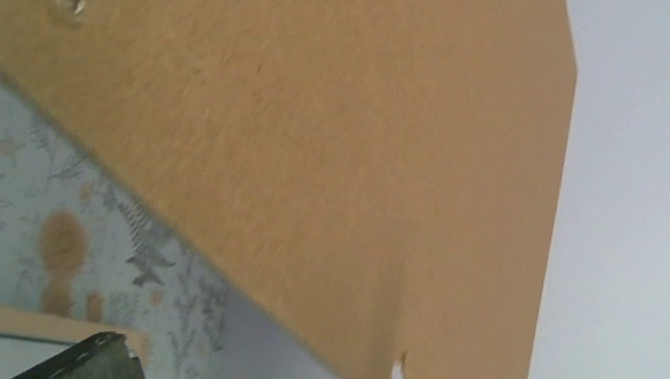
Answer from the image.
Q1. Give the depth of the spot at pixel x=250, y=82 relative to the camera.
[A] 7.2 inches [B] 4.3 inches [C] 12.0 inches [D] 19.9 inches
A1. [B]

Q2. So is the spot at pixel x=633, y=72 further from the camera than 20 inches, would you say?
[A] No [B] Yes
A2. [B]

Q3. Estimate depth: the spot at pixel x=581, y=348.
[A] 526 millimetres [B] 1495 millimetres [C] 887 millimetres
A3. [A]

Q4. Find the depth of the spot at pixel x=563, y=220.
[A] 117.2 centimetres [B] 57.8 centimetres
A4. [B]

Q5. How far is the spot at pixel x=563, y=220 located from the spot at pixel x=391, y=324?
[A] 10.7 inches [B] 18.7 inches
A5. [B]

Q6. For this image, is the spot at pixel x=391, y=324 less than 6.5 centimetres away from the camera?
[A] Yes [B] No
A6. [B]

